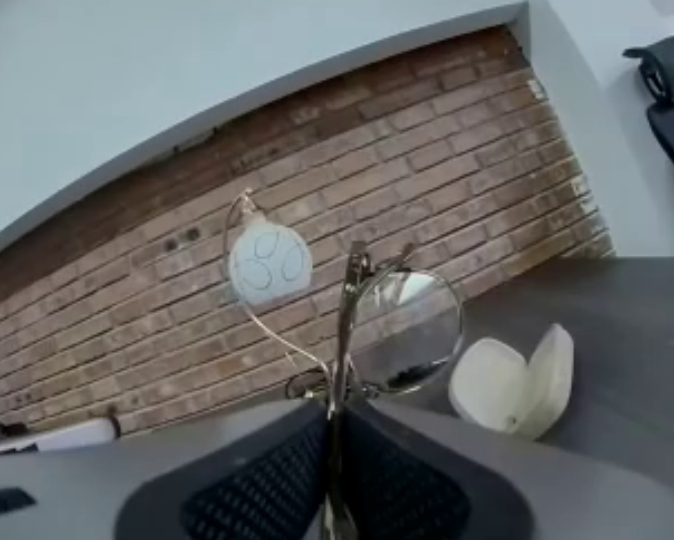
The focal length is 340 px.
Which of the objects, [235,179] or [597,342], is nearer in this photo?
[597,342]

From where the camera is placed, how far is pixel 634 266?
0.507 metres

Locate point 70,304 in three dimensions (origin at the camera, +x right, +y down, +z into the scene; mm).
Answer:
(-792, 120, 862)

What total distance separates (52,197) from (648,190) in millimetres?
1507

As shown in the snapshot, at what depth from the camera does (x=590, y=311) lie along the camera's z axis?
464 mm

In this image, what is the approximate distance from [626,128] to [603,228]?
1.010 feet

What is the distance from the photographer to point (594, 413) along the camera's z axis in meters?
0.278

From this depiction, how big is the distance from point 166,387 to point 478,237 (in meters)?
0.929

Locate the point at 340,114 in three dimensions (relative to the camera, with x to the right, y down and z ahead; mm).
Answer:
(8, -407, 825)

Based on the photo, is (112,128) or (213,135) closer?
(112,128)

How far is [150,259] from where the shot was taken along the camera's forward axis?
85.2cm

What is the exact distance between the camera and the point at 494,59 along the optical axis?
0.807m

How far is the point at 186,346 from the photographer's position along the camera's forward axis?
857mm

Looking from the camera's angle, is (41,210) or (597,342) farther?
(41,210)

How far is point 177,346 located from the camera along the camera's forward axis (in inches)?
33.76

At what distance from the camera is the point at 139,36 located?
2.267 feet

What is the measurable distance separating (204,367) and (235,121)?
661 millimetres

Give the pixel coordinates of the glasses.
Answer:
[367, 342]
